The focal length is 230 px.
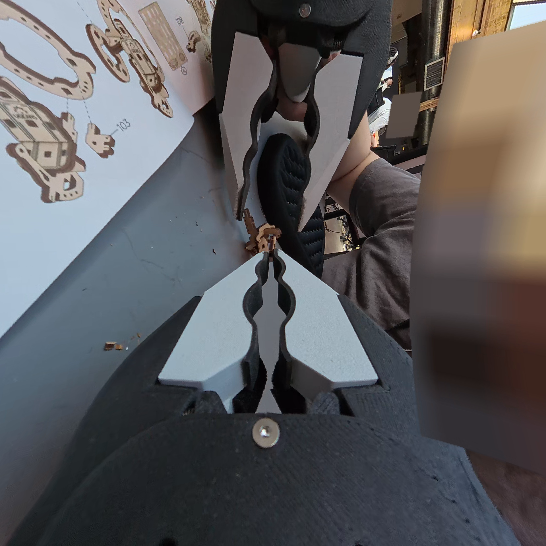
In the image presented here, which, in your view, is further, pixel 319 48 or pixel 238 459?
pixel 319 48

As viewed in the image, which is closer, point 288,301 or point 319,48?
point 288,301

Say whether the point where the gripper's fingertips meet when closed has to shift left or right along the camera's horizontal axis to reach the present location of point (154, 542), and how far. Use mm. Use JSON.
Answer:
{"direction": "left", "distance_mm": 19}

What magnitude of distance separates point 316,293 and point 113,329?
0.276 feet

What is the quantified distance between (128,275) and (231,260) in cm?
7.5

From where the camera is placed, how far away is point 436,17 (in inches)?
179.51

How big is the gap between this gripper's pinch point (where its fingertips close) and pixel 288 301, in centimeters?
6.0

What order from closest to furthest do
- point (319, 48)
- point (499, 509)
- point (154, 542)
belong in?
1. point (154, 542)
2. point (319, 48)
3. point (499, 509)

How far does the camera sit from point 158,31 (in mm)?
118

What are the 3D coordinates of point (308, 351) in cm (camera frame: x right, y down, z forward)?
(1.1, 2.5, 7.2)

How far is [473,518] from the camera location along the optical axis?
0.042 metres

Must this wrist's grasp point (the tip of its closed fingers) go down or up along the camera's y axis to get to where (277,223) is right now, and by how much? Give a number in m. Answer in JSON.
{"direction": "up", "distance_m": 0.035}

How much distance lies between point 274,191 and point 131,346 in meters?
0.168

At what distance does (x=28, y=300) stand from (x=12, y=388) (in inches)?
1.01

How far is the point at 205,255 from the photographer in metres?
0.145

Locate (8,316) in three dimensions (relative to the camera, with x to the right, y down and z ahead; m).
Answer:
(-0.075, 0.012, 0.064)

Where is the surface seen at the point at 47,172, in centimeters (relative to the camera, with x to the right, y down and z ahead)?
(-6.9, -3.1, 7.1)

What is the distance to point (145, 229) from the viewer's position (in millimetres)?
109

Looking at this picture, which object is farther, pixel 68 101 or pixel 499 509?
pixel 499 509

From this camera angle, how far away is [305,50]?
0.490 feet

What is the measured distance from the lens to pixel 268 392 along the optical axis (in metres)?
0.198

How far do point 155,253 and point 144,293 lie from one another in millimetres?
20

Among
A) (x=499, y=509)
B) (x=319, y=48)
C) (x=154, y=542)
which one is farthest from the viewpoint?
(x=499, y=509)

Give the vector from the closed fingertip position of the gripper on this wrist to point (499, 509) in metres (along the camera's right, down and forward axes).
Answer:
(0.201, 0.223, 0.050)

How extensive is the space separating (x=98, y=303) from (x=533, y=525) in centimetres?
36.5

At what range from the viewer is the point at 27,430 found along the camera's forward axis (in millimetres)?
69

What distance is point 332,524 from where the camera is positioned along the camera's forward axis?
3.9cm
